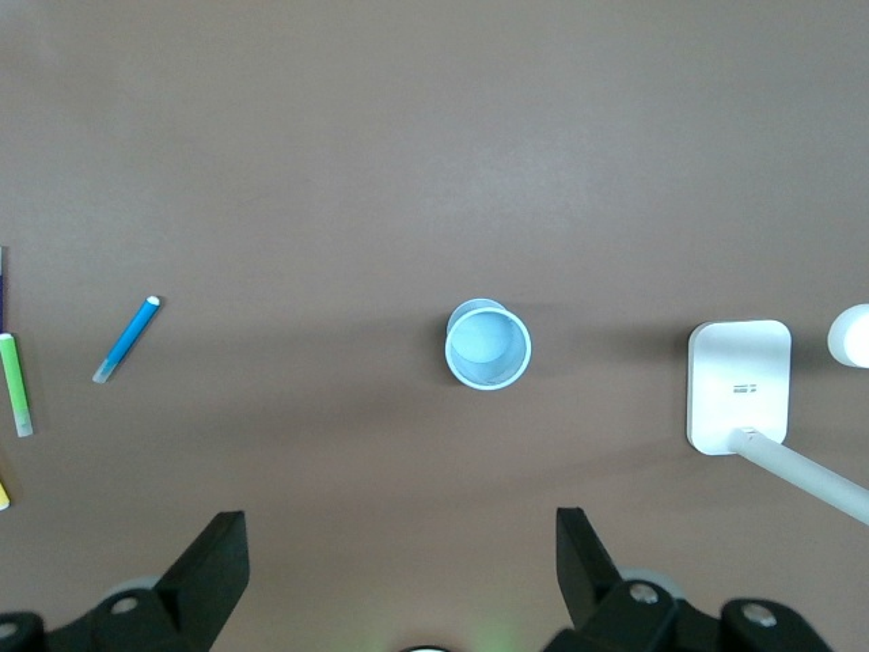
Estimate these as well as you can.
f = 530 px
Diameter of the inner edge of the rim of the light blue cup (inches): 3.2
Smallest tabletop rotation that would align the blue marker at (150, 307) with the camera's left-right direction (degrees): 50
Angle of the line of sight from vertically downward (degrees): 8
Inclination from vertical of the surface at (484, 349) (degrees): 89
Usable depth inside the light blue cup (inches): 3.6
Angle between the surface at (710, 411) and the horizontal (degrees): 4
